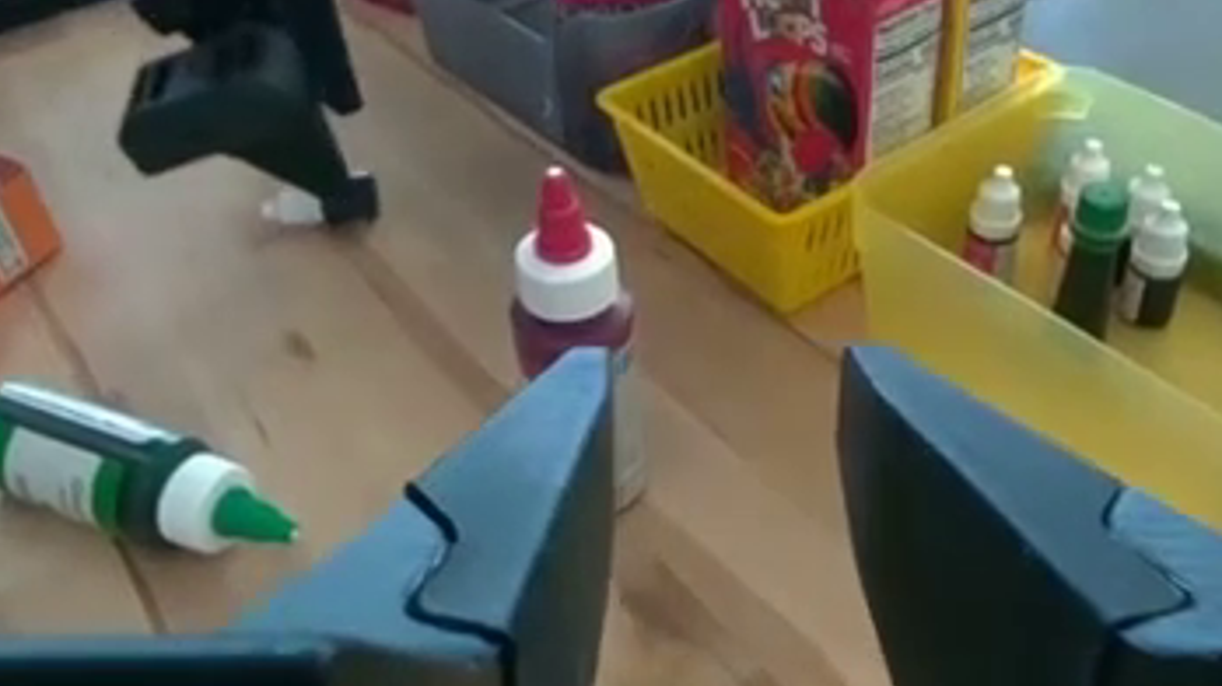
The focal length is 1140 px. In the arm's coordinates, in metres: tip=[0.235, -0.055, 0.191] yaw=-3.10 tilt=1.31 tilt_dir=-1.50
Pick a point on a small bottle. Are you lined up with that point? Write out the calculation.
Small bottle: at (54, 449)
Spot straight below the gripper: below the image
Offset right in the image ≈ -0.208 m
Offset up in the image ≈ 0.161 m
Image right, in the arm's axes = (cos(yaw), sin(yaw)) = (cos(-3.10), sin(-3.10)) = (-0.999, -0.042)
Image up, in the arm's axes = (-sin(yaw), cos(yaw)) = (0.042, -0.999)
Move = offset right × image right + offset up × image up = -0.208 × (-0.999, -0.042) + 0.161 × (0.042, -0.999) = (0.215, -0.152) m
New position = tip + move = (0.235, -0.055) + (0.215, -0.152) = (0.450, -0.207) m
Length of the move = √(0.215² + (-0.152)²) = 0.263 m
Lined up (within 0.02 m)? 0.263 ≥ 0.02, so no
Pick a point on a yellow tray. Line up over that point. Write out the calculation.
Yellow tray: at (782, 253)
Spot straight below the gripper: below the image
Offset right in the image ≈ 0.020 m
Offset up in the image ≈ 0.230 m
Image right, in the arm's axes = (cos(yaw), sin(yaw)) = (cos(-3.10), sin(-3.10)) = (-0.999, -0.042)
Image up, in the arm's axes = (-sin(yaw), cos(yaw)) = (0.042, -0.999)
Move = offset right × image right + offset up × image up = 0.020 × (-0.999, -0.042) + 0.230 × (0.042, -0.999) = (-0.010, -0.231) m
New position = tip + move = (0.235, -0.055) + (-0.010, -0.231) = (0.225, -0.286) m
Length of the move = √((-0.010)² + (-0.231)²) = 0.231 m
Lined up to begin with (within 0.02 m)? 0.231 ≥ 0.02, so no
